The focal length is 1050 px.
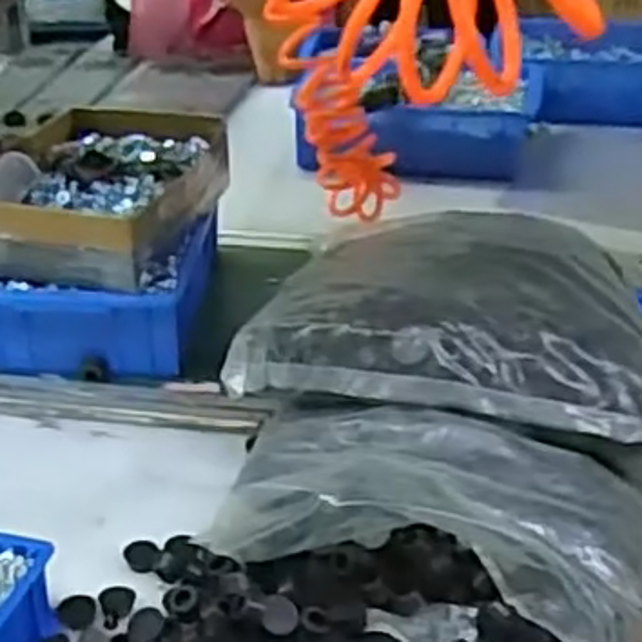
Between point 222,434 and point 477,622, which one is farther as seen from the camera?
point 222,434

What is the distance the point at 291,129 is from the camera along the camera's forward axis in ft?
4.531

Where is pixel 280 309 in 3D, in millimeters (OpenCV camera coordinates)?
(-31, -7, 769)

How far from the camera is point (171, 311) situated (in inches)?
35.17

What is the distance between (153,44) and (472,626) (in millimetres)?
1320

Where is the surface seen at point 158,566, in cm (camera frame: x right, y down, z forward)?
(-11.1, 16.8, 70.1)

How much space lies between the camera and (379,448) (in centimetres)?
72.2

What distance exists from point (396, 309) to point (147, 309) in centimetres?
24.2

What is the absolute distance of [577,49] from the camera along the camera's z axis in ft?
5.183

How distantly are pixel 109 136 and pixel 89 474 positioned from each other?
15.02 inches

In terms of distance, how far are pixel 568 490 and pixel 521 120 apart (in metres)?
0.751

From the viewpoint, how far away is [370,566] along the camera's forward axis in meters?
0.667

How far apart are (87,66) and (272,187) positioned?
2.080 feet

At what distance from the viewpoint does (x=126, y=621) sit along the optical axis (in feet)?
2.168

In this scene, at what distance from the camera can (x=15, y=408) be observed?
898 millimetres

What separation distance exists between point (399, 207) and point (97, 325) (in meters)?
0.433

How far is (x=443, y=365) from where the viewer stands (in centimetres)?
71.8

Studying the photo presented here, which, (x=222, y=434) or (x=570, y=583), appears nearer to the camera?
(x=570, y=583)

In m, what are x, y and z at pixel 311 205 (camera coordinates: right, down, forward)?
(-0.015, -0.134, 1.291)

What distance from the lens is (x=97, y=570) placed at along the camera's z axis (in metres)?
0.704
